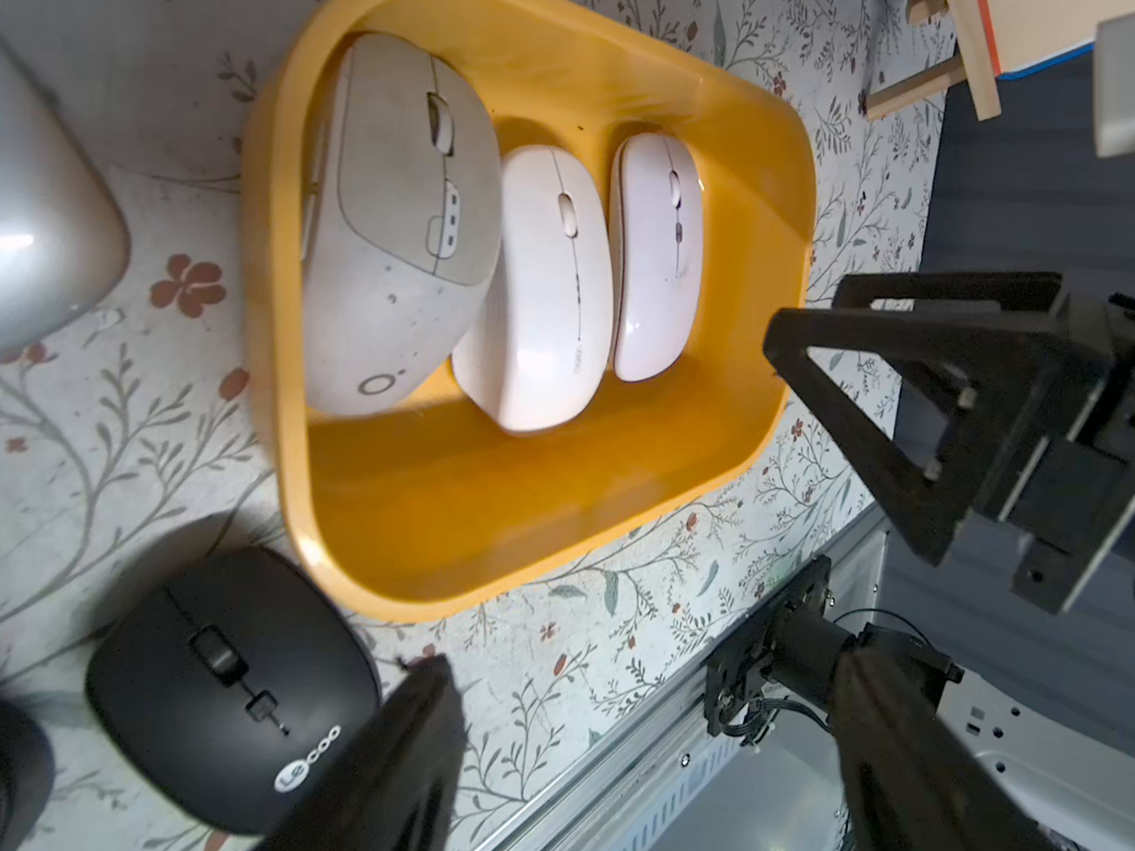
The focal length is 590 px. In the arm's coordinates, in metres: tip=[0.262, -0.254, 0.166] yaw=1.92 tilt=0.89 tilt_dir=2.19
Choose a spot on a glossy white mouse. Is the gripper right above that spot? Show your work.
Glossy white mouse: at (532, 354)
Going straight down, the gripper lands at: (305, 449)
Offset right in the image: about 0.071 m
Offset up in the image: about 0.018 m
Image right, in the arm's axes = (cos(yaw), sin(yaw)) = (cos(1.92), sin(1.92)) = (-0.342, 0.940)
Image up, in the arm's axes = (-sin(yaw), cos(yaw)) = (-0.940, -0.342)
Move = offset right * image right + offset up * image up = 0.071 * (-0.342, 0.940) + 0.018 * (-0.940, -0.342) = (-0.041, 0.061) m
New position = tip + move = (0.262, -0.254) + (-0.041, 0.061) = (0.221, -0.193) m
Length of the move = sqrt((-0.041)^2 + 0.061^2) = 0.073 m
Lined up (within 0.02 m)? 0.073 >= 0.02, so no
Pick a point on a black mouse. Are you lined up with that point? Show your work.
Black mouse: at (230, 676)
Going straight down, the gripper lands at: (305, 449)
Offset right in the image: about -0.031 m
Offset up in the image: about -0.054 m
Image right, in the arm's axes = (cos(yaw), sin(yaw)) = (cos(1.92), sin(1.92)) = (-0.342, 0.940)
Image up, in the arm's axes = (-sin(yaw), cos(yaw)) = (-0.940, -0.342)
Move = offset right * image right + offset up * image up = -0.031 * (-0.342, 0.940) + (-0.054) * (-0.940, -0.342) = (0.061, -0.011) m
New position = tip + move = (0.262, -0.254) + (0.061, -0.011) = (0.323, -0.265) m
Length of the move = sqrt(0.061^2 + (-0.011)^2) = 0.062 m
Lined up (within 0.02 m)? 0.062 >= 0.02, so no
